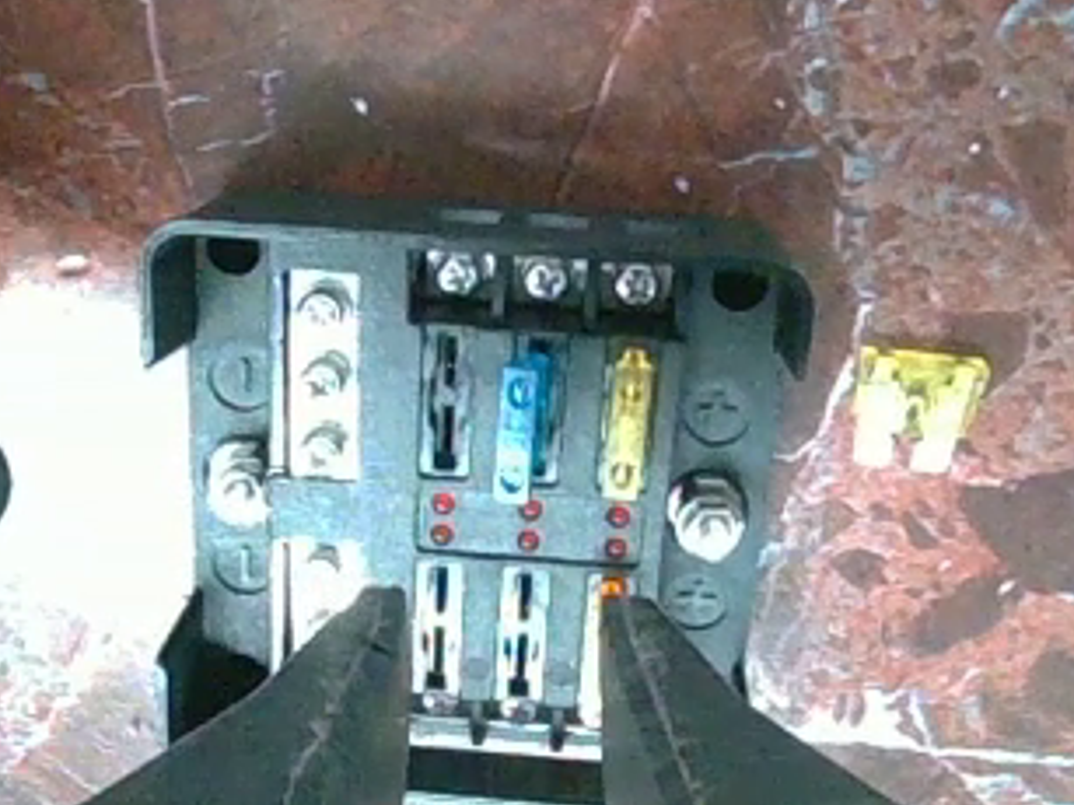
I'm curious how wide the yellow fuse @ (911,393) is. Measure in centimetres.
1.8 centimetres
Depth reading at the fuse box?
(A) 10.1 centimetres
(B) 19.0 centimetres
B
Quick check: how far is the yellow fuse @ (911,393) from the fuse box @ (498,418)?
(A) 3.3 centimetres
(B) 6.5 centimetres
B
